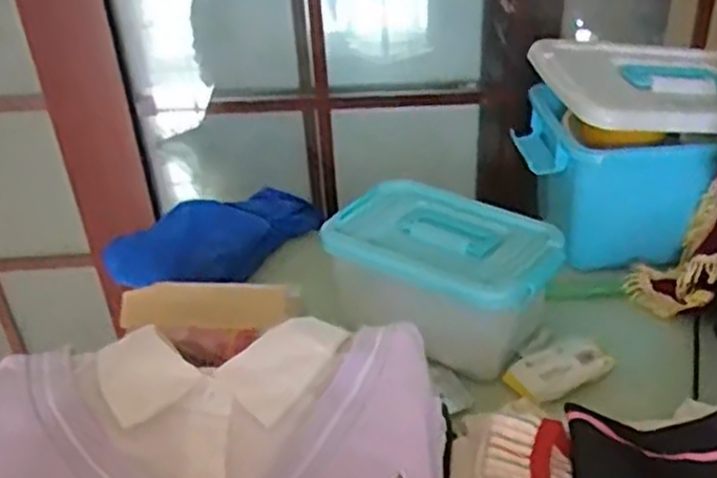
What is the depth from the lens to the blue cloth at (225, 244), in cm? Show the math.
Opposite edges: (102, 259), (321, 224)
Physical size across the view ≈ 23.8 cm
Apparent size = sqrt((321 - 102)^2 + (259 - 224)^2) = 222 px
Focal length ≈ 770 px
Distance = focal length * physical size / apparent size = 770 * 23.8 / 222 = 82.5 cm
